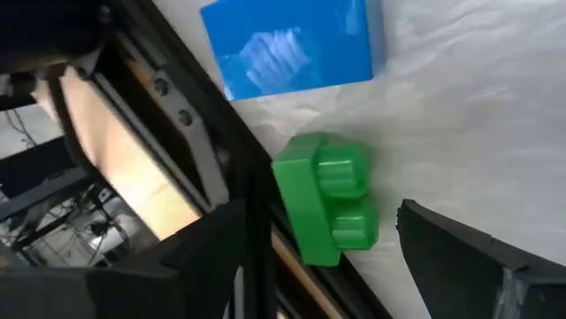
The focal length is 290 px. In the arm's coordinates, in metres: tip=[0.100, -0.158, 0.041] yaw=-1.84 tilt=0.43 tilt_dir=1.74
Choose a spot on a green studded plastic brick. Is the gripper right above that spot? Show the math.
Green studded plastic brick: at (321, 165)
Going straight down, the gripper lands at: (328, 181)
Gap right in the picture ≈ -0.004 m
Gap up in the picture ≈ 0.005 m
Picture right, in the arm's axes = (cos(yaw), sin(yaw)) = (cos(-1.84), sin(-1.84)) = (-0.266, -0.964)
Picture up, in the arm's axes = (-sin(yaw), cos(yaw)) = (0.964, -0.266)
Move = gap right * picture right + gap up * picture up = -0.004 * (-0.266, -0.964) + 0.005 * (0.964, -0.266) = (0.006, 0.003) m
Goal = tip + move = (0.100, -0.158) + (0.006, 0.003) = (0.106, -0.155) m
Length of the move = sqrt(0.006^2 + 0.003^2) = 0.007 m
Lined up (within 0.02 m)? 0.007 < 0.02, so yes
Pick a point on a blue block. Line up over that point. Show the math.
Blue block: at (289, 44)
Going straight down, the gripper lands at: (328, 181)
Gap right in the picture ≈ -0.016 m
Gap up in the picture ≈ 0.057 m
Picture right, in the arm's axes = (cos(yaw), sin(yaw)) = (cos(-1.84), sin(-1.84)) = (-0.266, -0.964)
Picture up, in the arm's axes = (-sin(yaw), cos(yaw)) = (0.964, -0.266)
Move = gap right * picture right + gap up * picture up = -0.016 * (-0.266, -0.964) + 0.057 * (0.964, -0.266) = (0.059, 0.000) m
Goal = tip + move = (0.100, -0.158) + (0.059, 0.000) = (0.159, -0.158) m
Length of the move = sqrt(0.059^2 + 0.000^2) = 0.059 m
Already lined up (within 0.02 m)? 0.059 >= 0.02, so no
